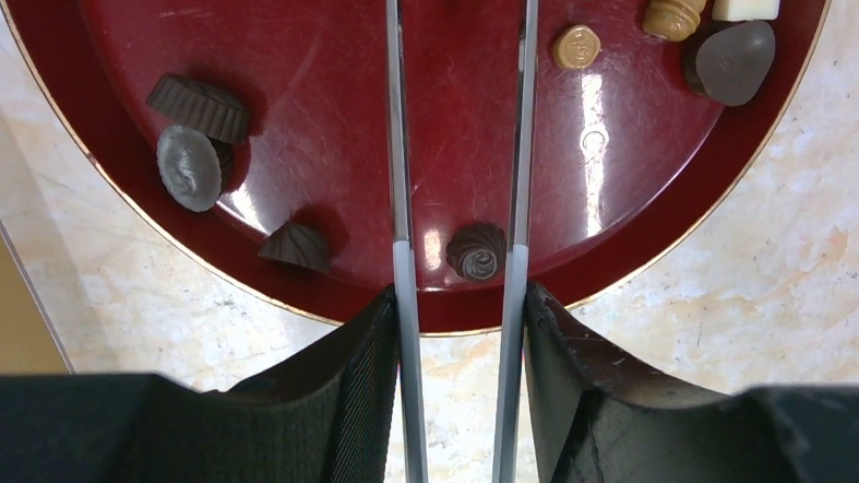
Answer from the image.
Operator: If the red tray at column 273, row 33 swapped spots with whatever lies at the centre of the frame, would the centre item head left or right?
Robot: Left
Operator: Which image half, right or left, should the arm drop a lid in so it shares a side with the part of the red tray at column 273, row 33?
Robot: Left
